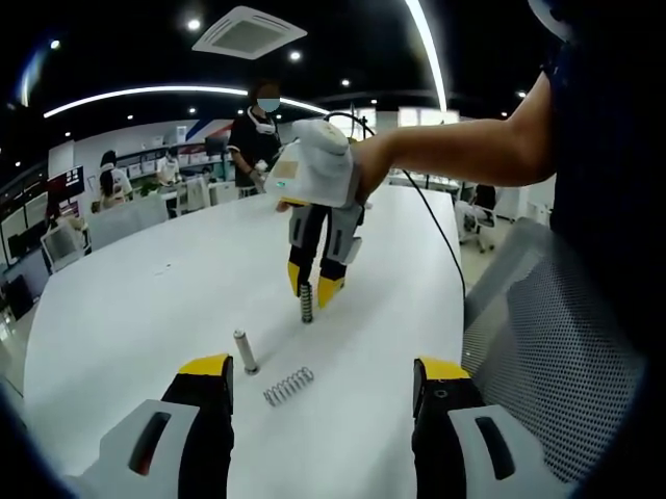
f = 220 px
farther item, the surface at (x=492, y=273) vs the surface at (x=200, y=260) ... the surface at (x=200, y=260)
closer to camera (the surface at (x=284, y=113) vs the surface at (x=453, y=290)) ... the surface at (x=453, y=290)
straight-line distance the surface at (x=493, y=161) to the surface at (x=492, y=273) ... 17.0 cm
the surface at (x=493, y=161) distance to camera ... 19.4 cm
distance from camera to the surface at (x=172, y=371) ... 17.9 cm
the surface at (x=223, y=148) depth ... 326.7 cm
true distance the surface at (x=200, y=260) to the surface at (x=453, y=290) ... 53.3 cm
